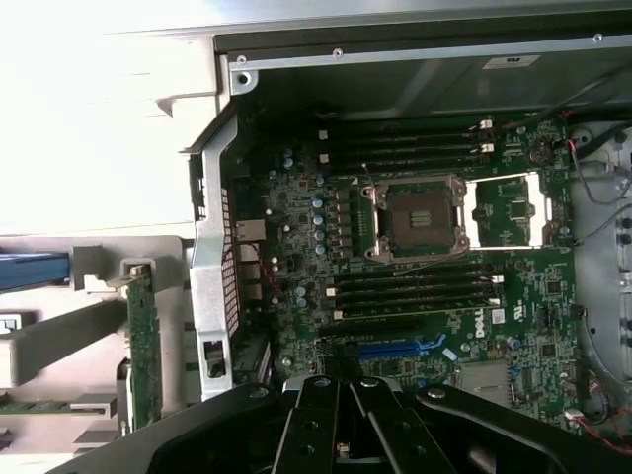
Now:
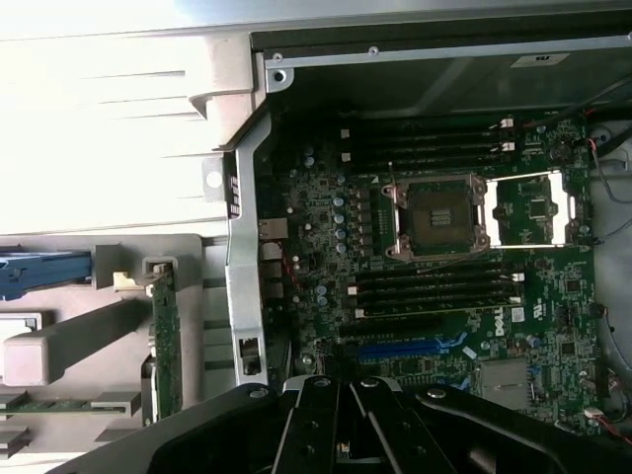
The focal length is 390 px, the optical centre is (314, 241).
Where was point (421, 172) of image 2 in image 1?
[400, 173]
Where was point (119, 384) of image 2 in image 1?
[100, 385]
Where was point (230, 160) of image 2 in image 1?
[198, 162]
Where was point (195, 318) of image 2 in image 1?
[175, 319]
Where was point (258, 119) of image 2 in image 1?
[225, 122]
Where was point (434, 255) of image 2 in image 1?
[413, 256]
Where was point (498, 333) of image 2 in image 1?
[478, 334]
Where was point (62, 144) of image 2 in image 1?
[43, 146]
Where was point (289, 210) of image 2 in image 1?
[268, 212]
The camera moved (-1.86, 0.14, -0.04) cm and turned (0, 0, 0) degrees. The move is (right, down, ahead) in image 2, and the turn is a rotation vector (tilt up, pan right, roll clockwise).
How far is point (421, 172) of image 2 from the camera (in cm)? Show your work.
In image 1: (400, 173)
Lens distortion: small
Without the rotation = (400, 173) rotated by (0, 0, 0) degrees = (400, 173)
Disparity in x = 400 - 421 = -21 px
Pixels from centre = 400 - 314 = 86 px
Depth = (focal length * move right - pixels from centre * move ahead) / disparity = (390 * (-1.86) - 86 * (-0.04)) / (-21) = (-725.4 - (-3.44)) / (-21) = -721.96 / (-21) = 34.4 cm
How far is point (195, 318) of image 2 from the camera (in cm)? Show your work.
In image 1: (175, 319)
Lens distortion: small
Without the rotation = (175, 319) rotated by (0, 0, 0) degrees = (175, 319)
Disparity in x = 175 - 195 = -20 px
Pixels from centre = 175 - 314 = -139 px
Depth = (focal length * move right - pixels from centre * move ahead) / disparity = (390 * (-1.86) - (-139) * (-0.04)) / (-20) = (-725.4 - 5.56) / (-20) = -730.96 / (-20) = 36.5 cm
